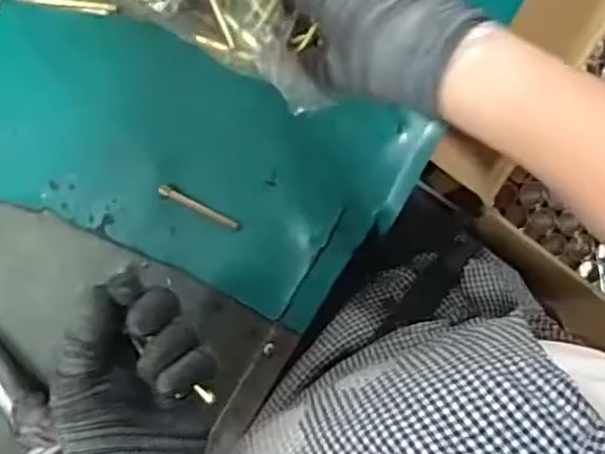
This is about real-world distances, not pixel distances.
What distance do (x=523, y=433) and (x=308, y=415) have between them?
0.12m

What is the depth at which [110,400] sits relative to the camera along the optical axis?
348 mm

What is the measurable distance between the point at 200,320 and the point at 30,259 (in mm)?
127

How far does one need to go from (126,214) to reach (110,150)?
0.04m

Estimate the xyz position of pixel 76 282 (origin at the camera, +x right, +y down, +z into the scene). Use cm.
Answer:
(-15.7, 4.1, 48.1)

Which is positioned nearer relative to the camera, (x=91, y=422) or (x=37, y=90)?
(x=91, y=422)

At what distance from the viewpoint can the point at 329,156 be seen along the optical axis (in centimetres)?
46.4

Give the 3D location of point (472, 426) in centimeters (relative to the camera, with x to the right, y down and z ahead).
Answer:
(6.5, 7.6, 24.3)

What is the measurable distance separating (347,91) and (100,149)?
185 millimetres

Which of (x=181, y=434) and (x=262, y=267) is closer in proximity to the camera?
(x=181, y=434)

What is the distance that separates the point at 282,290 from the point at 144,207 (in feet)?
0.37

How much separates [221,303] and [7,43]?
220 millimetres

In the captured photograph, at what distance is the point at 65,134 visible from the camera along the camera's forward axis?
0.48 m

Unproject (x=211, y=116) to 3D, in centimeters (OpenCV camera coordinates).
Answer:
(-6.0, -7.1, 46.6)

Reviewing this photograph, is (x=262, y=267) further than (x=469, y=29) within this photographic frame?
Yes

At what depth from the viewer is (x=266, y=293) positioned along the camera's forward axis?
472mm

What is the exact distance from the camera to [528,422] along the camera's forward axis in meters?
0.23

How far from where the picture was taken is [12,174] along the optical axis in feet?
1.59

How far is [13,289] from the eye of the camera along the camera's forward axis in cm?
48.4

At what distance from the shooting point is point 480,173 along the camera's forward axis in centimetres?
54.2

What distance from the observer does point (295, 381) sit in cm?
47.5
